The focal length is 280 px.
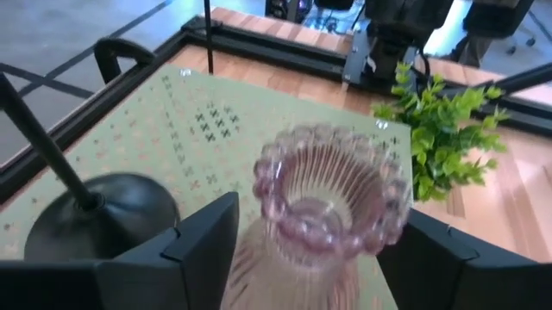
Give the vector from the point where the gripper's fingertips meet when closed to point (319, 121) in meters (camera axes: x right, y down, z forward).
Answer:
(0.023, -0.048, 0.113)

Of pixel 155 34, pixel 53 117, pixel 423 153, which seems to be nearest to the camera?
pixel 423 153

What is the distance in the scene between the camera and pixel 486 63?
7.609 ft

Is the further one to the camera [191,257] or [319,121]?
[319,121]

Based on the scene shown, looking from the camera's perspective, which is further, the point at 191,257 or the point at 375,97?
the point at 375,97

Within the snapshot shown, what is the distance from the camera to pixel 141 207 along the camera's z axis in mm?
139

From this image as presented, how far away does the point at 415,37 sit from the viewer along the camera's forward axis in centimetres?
40.5

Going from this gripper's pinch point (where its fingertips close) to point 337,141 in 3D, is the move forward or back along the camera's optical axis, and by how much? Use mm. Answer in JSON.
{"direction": "back", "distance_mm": 34}

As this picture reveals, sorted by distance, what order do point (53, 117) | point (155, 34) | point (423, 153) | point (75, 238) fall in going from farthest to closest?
point (155, 34), point (53, 117), point (423, 153), point (75, 238)

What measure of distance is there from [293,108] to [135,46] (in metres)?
0.340

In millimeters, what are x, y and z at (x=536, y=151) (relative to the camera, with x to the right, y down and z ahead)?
(411, -11, 439)

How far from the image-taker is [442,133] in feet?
0.736

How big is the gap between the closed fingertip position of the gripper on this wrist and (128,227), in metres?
0.085

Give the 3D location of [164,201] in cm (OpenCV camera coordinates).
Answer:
(-6.1, 2.4, 15.0)

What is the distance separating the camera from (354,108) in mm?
462

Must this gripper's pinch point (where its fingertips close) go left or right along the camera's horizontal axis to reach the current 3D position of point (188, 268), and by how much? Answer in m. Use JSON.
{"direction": "left", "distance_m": 0.030}

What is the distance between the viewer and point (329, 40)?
595 mm

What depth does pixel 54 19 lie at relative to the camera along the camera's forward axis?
7.326 ft

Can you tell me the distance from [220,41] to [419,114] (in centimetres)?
41.2

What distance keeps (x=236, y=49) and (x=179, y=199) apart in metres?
0.426

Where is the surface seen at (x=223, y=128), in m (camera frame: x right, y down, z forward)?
(-0.040, -0.022, 0.207)

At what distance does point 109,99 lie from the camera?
0.397 m

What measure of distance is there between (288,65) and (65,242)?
0.457 meters

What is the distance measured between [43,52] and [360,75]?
2.355m

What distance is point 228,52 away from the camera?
526mm

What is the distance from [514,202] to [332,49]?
1.307 ft

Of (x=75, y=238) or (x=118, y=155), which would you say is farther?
(x=118, y=155)
